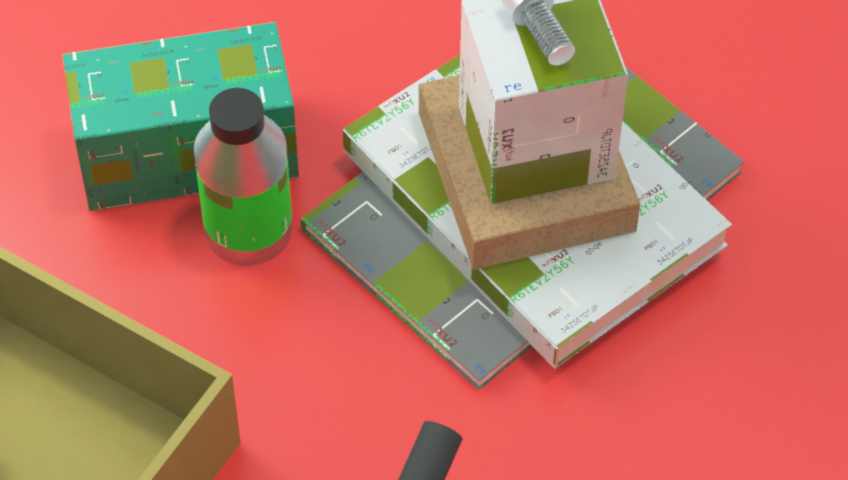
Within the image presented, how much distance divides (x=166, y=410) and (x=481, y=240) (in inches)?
7.89

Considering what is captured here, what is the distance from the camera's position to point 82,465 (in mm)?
1295

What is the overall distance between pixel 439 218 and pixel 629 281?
0.115 metres

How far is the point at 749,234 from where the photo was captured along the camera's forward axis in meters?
1.385

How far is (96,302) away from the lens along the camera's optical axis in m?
1.269

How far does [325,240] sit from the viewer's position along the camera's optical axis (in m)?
1.368

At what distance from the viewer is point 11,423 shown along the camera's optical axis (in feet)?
4.296

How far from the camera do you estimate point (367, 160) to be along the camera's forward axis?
1380 millimetres

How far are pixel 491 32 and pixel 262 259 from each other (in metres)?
0.209

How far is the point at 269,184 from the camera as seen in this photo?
1.314 meters

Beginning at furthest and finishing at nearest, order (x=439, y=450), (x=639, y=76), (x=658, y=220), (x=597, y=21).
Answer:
(x=639, y=76)
(x=658, y=220)
(x=597, y=21)
(x=439, y=450)

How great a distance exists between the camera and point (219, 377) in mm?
1243

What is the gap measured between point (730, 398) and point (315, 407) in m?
0.234

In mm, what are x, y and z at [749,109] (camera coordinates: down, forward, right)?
(-80, 1436, 199)

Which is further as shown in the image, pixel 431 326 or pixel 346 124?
pixel 346 124

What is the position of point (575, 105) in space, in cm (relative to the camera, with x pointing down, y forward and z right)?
(-7.2, 126.0, 8.1)

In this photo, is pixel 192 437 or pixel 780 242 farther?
pixel 780 242
